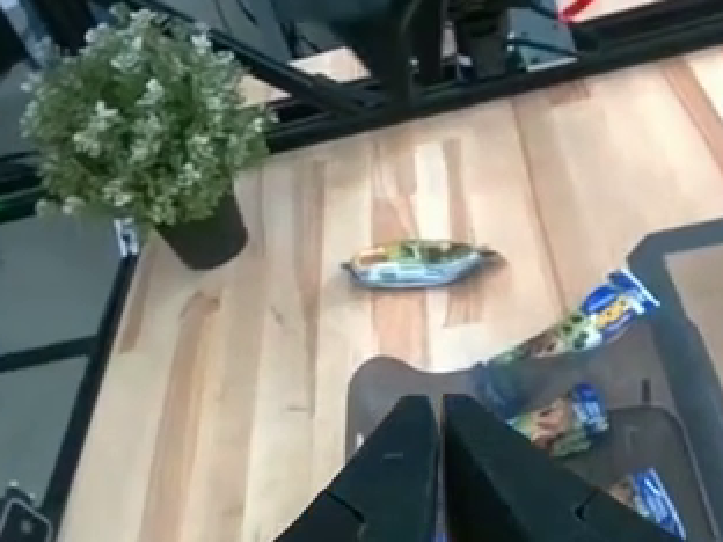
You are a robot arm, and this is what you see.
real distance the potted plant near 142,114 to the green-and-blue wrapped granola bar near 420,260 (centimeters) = 23
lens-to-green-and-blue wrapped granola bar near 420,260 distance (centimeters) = 59
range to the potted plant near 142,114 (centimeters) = 55
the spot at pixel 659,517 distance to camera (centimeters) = 39
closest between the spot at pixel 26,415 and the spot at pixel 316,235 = spot at pixel 316,235
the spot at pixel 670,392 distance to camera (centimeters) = 46
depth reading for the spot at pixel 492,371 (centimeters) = 49
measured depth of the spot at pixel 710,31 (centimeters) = 70
